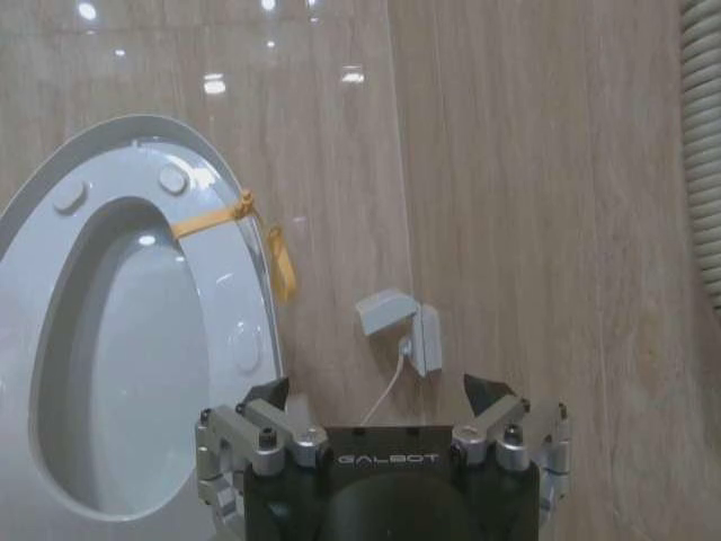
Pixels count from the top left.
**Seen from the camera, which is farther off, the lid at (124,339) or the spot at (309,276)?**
the spot at (309,276)

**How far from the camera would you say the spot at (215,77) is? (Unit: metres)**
0.75 metres

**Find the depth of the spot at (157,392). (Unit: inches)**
19 inches

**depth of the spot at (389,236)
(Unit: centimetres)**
76 centimetres

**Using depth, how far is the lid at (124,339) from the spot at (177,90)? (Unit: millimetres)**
428 millimetres

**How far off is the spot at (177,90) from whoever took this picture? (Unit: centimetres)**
73 centimetres

